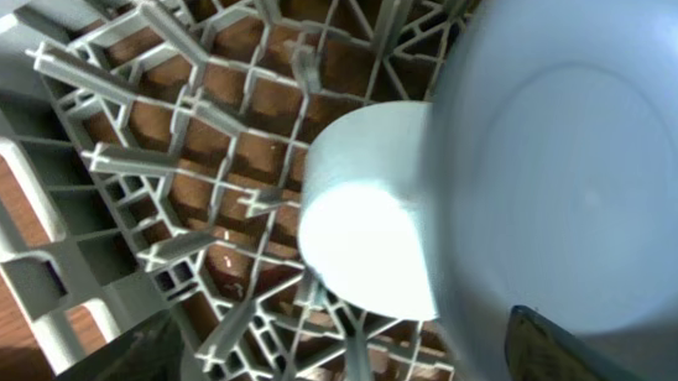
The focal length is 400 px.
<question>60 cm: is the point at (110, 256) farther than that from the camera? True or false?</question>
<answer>False.</answer>
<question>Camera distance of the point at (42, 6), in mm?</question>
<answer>Roughly 227 mm from the viewpoint.</answer>
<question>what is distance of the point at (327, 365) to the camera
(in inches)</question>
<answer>I'd estimate 10.5 in.</answer>
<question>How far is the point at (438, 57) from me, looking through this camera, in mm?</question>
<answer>The camera is 259 mm from the point at (438, 57).</answer>
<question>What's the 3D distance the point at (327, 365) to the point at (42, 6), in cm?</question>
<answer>Around 27.5 cm.</answer>
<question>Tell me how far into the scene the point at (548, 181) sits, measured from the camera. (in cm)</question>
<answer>16.4 cm.</answer>
